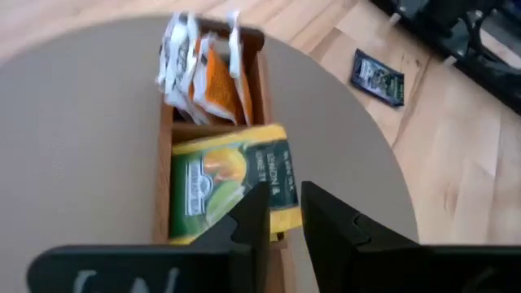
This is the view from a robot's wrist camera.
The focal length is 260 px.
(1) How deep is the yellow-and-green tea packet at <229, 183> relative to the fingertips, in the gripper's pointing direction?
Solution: 0.041 meters
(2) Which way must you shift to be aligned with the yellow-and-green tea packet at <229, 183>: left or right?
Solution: left
